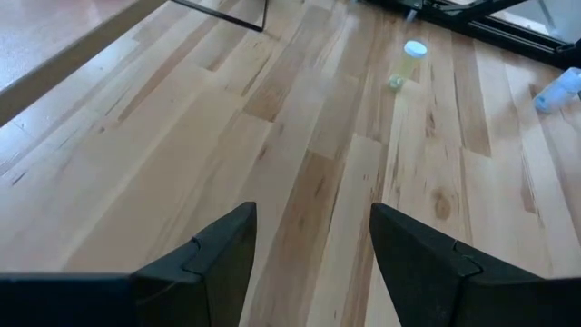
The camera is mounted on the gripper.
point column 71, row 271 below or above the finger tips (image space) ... below
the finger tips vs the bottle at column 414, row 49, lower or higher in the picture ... lower
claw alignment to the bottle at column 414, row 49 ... 13.6 cm to the right and 6.7 cm up
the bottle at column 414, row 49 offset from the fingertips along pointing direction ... 28.3 cm
